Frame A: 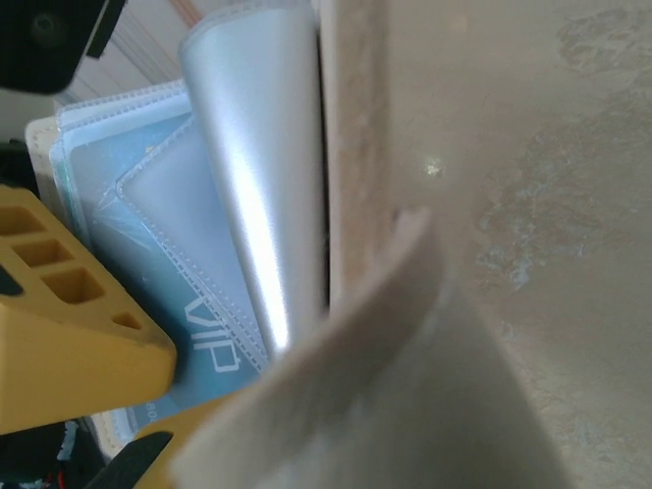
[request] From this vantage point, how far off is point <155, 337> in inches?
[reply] About 3.7 inches
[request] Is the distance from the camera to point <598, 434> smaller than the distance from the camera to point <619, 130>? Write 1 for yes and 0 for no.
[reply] 1
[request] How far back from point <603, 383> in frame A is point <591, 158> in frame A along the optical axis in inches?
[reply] About 2.9 inches
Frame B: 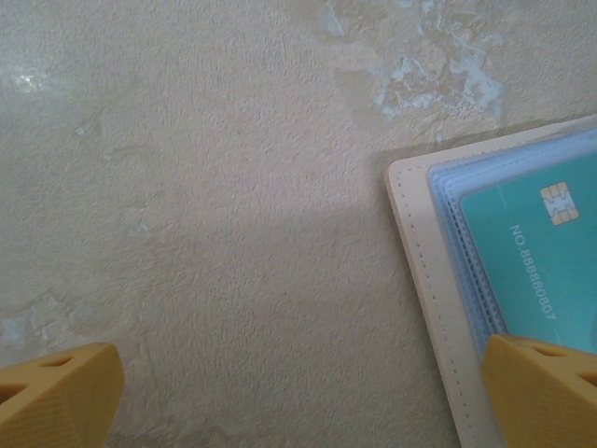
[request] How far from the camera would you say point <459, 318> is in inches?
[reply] About 4.1 inches
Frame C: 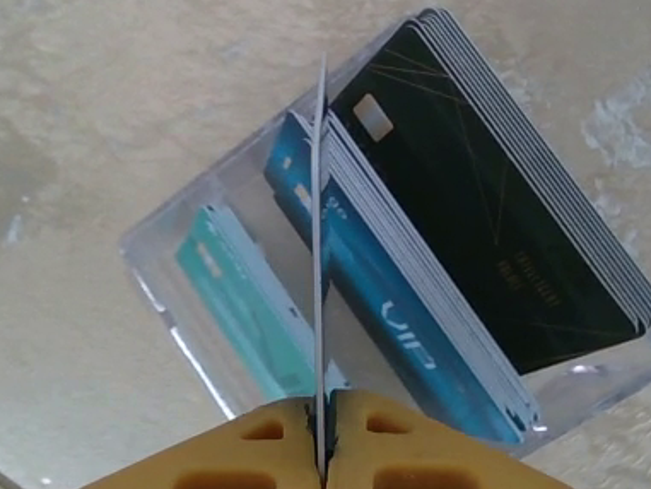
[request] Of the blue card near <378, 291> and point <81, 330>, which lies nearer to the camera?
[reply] The blue card near <378, 291>
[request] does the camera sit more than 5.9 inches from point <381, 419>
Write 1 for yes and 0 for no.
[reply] 0
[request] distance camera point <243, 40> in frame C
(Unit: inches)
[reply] About 8.9 inches
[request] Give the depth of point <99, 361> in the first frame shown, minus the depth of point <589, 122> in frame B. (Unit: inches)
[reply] -1.1 inches
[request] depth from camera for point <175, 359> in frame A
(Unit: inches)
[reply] About 3.8 inches
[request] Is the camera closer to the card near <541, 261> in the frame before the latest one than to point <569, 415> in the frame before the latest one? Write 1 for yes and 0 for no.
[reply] 0
